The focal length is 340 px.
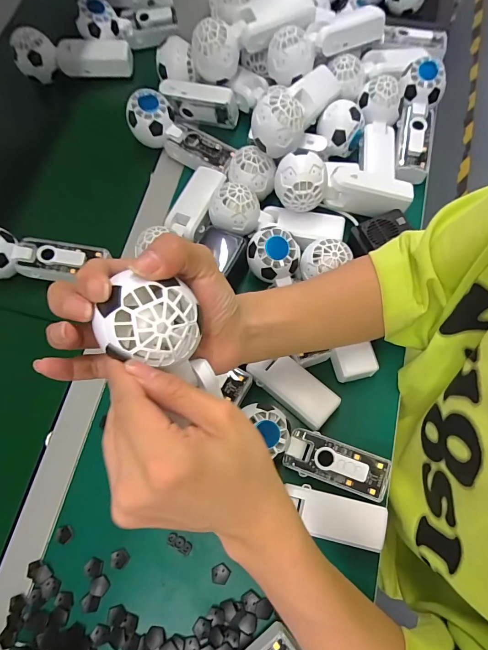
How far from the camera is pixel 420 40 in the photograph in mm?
581

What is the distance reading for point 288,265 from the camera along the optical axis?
16.53 inches

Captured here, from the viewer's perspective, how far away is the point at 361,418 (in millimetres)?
371

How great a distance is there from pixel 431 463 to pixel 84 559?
371mm

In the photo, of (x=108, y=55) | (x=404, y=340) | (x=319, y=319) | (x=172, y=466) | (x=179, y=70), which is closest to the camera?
(x=172, y=466)

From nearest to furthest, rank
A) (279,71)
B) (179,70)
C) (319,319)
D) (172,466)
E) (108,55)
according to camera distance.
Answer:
(172,466) < (319,319) < (279,71) < (179,70) < (108,55)

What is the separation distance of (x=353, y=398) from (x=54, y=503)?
14.15 inches

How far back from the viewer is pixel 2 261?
475mm

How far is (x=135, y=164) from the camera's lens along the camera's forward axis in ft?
2.800

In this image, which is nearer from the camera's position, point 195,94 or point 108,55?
point 195,94

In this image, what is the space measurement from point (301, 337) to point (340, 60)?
44.1cm

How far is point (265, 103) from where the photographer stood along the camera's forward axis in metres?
0.445

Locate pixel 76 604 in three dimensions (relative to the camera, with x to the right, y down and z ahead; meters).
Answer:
(-0.170, 0.289, 0.319)

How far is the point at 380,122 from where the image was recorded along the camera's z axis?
52.1 centimetres

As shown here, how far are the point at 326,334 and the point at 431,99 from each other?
1.404 feet

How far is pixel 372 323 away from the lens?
0.343 meters

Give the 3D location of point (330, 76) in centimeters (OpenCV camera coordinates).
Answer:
(12.7, -32.9, 53.4)

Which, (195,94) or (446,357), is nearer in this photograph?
(446,357)

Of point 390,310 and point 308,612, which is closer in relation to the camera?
point 308,612

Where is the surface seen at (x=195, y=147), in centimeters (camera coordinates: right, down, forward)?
(-5.9, -23.2, 53.8)

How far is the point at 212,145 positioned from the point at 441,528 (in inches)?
21.67

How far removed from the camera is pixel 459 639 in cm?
21.1

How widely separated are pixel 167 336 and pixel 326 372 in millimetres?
251
